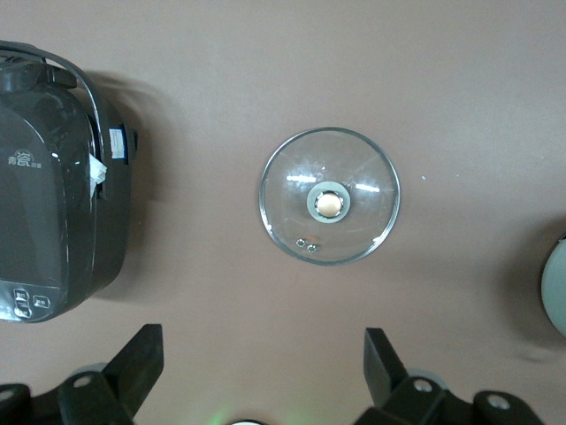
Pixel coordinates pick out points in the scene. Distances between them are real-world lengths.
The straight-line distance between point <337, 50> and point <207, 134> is 25.6 centimetres.
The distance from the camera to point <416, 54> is 54.2 centimetres.
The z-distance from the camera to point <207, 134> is 59.5 centimetres.
